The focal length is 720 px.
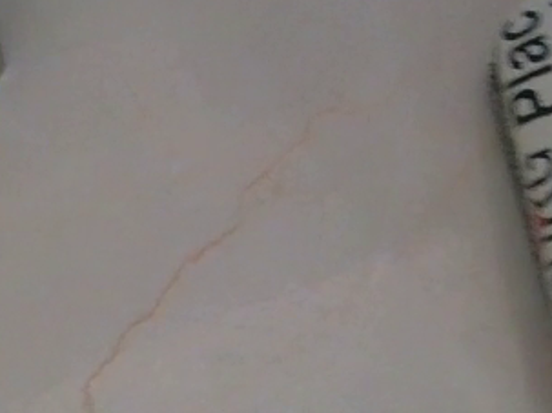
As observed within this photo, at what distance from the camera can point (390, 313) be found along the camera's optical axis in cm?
19.1

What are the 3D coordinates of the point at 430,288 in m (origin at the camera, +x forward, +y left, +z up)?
(0.193, -0.040, -0.022)

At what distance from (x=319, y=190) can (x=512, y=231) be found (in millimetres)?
52

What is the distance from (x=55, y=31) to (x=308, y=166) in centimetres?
9.8

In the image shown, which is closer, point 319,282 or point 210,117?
point 319,282

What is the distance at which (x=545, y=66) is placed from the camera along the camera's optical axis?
0.593 feet

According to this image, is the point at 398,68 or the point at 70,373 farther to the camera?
the point at 398,68

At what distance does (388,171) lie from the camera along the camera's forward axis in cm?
20.5

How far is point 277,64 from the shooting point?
0.724 ft

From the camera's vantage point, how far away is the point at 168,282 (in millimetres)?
201

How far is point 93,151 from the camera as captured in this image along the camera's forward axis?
0.714 ft

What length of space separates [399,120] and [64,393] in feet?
0.401

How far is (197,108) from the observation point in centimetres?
21.9

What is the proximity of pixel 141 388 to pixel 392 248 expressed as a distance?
0.078m

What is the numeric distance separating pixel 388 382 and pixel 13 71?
0.153 m

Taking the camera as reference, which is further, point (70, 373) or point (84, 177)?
point (84, 177)

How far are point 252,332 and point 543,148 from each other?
0.086m

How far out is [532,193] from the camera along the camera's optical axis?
178mm

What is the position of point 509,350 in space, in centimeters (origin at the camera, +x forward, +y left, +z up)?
(18.5, -5.9, -3.7)

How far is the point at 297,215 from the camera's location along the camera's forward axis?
20.4 cm

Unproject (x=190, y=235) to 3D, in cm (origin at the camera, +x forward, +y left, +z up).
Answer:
(20.5, 2.5, -0.8)
